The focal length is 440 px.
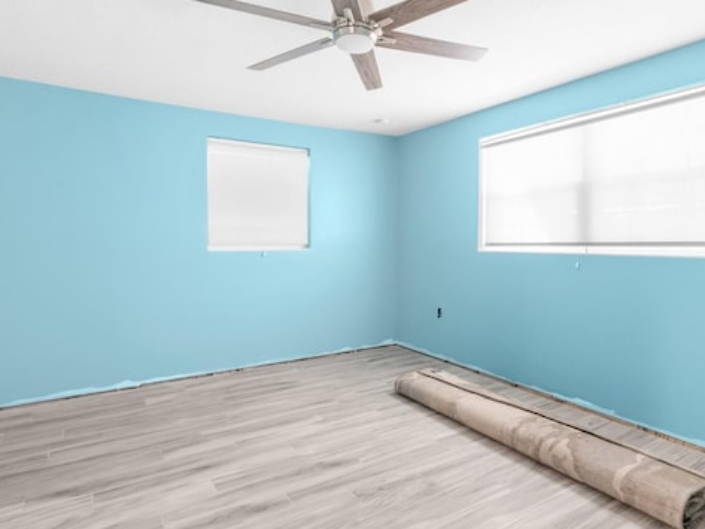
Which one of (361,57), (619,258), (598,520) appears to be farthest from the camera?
(619,258)

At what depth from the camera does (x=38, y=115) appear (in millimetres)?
3823

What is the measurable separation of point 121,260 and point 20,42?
1745mm

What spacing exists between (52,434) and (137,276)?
145cm

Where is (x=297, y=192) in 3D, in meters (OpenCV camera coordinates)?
(-0.59, -0.79, 4.99)

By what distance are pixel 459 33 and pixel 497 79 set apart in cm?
88

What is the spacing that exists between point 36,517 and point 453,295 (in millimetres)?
3640

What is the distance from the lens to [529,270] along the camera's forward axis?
3774mm

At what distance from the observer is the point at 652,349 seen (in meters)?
2.83

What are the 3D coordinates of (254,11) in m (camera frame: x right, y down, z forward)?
(-0.42, -1.10, 1.99)

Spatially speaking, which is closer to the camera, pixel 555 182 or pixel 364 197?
pixel 555 182

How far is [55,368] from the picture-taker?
3902 millimetres

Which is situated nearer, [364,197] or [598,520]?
[598,520]

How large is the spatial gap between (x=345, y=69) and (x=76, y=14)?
5.31 ft

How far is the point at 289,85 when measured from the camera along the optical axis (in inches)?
146

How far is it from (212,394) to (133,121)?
250cm

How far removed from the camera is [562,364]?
3.46m

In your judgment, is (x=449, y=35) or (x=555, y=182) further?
(x=555, y=182)

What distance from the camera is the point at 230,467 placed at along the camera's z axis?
103 inches

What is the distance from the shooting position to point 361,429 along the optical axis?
3.05 metres

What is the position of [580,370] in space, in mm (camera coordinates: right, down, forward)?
(1817, 843, 3321)

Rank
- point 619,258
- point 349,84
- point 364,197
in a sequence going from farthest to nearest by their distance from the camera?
point 364,197, point 349,84, point 619,258

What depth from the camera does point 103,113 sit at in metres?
4.03
